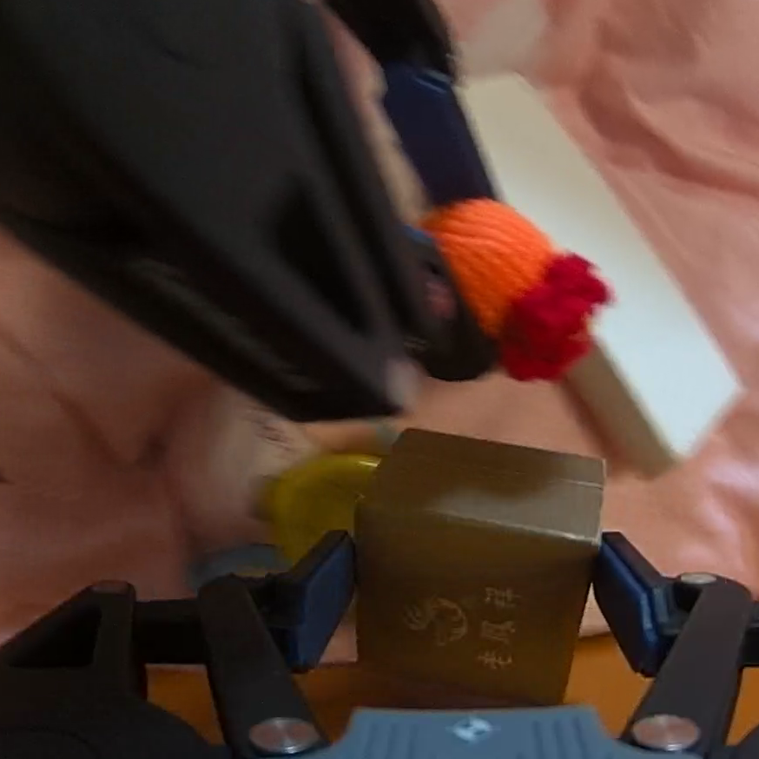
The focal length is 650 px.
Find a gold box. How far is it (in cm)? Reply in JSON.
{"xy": [475, 537], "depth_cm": 12.6}
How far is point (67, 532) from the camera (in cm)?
18.4
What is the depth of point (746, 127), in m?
0.252
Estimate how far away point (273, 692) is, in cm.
6.2
